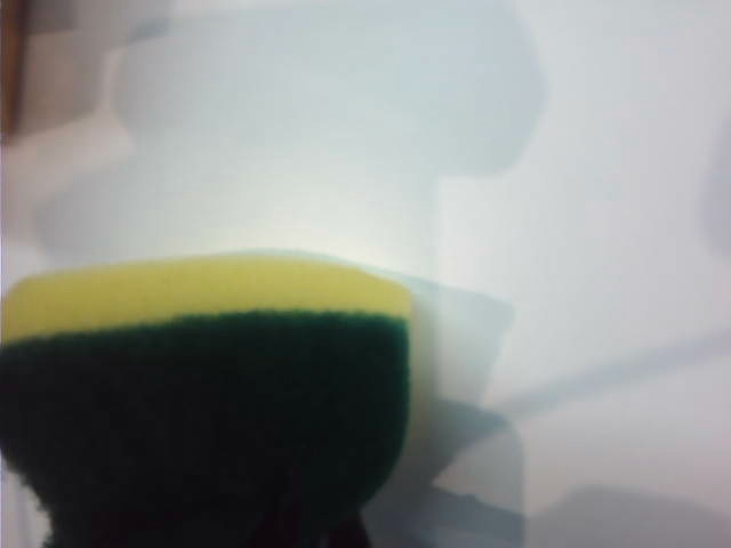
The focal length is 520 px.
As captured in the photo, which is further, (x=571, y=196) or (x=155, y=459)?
(x=155, y=459)

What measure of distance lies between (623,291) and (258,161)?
67 millimetres

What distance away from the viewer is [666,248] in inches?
2.98

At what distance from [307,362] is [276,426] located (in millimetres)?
14

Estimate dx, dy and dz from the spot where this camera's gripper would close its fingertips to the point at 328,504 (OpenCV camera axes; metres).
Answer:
(0.001, 0.003, -0.006)

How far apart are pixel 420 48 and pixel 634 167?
0.125ft

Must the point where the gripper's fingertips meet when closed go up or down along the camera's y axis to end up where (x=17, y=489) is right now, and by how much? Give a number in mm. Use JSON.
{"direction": "down", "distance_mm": 19}

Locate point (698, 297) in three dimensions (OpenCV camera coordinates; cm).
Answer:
(4.7, 0.4, 7.5)

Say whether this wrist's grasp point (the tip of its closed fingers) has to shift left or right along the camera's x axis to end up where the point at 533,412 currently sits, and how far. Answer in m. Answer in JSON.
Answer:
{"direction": "right", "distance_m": 0.035}

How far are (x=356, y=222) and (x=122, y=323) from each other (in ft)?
0.173

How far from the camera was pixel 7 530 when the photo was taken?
0.450 ft

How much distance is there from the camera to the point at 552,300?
0.269 feet

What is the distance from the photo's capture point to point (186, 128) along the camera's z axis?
10.3 centimetres

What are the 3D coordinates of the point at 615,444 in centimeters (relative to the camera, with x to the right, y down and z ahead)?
(3.8, 2.7, 8.1)

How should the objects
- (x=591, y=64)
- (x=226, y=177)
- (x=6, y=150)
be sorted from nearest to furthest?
(x=591, y=64) → (x=226, y=177) → (x=6, y=150)

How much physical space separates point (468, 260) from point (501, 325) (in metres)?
0.012

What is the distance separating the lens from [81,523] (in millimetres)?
118

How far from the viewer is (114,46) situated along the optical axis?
0.107 meters

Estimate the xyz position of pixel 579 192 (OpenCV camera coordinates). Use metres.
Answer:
(0.031, -0.012, 0.079)

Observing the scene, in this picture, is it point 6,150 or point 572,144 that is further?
point 6,150

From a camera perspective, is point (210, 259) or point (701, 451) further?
point (210, 259)

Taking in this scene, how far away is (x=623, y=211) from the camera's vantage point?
7.7 centimetres

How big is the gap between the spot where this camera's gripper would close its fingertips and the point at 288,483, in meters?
0.007

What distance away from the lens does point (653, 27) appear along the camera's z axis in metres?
0.073

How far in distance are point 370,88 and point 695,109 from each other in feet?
0.160

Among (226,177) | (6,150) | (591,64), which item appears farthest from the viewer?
(6,150)

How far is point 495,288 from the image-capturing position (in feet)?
0.279
